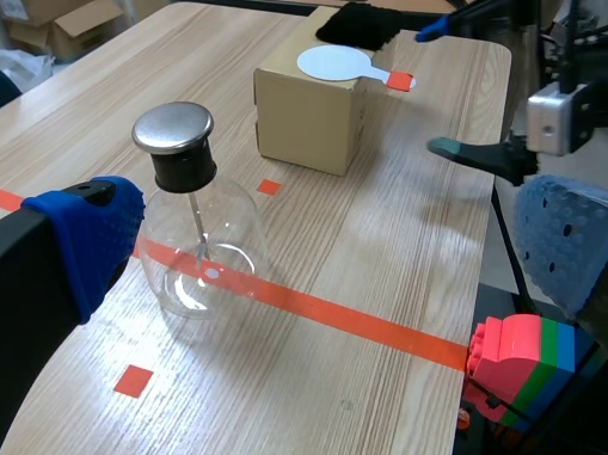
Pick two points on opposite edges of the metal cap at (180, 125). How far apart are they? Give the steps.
Real size: about 4.8 cm
Edges: (132, 138), (211, 118)
Size in pixels = sqrt((211 - 132)^2 + (138 - 118)^2) = 81 px
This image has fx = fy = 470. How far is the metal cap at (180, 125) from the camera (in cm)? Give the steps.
Distance = focal length * real size / size in pixels = 470 * 4.8 / 81 = 27.9 cm
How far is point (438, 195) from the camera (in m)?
0.458
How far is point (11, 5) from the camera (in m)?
2.013
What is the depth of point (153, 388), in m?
0.318
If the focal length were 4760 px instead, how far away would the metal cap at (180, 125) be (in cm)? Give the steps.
Distance = focal length * real size / size in pixels = 4760 * 4.8 / 81 = 282.1 cm
